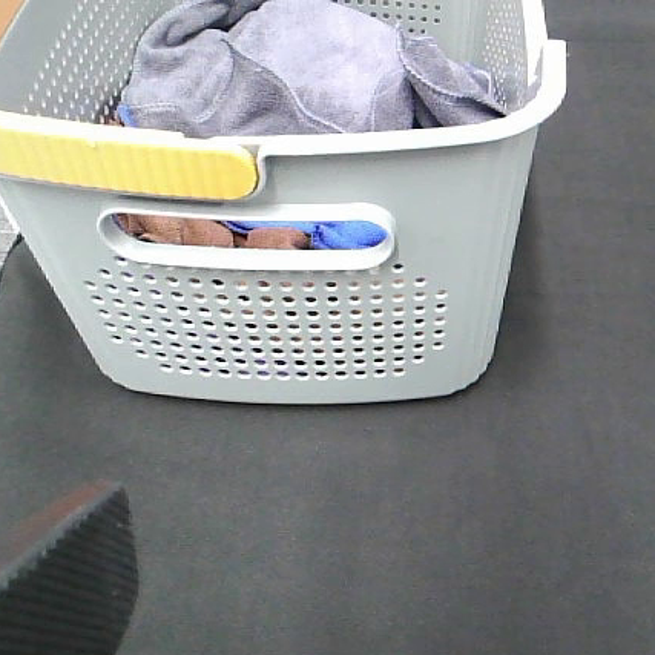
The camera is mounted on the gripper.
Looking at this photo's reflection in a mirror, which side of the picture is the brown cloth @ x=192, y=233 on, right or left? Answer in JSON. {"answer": "right"}
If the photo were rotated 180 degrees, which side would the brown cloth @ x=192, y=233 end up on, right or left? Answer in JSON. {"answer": "right"}
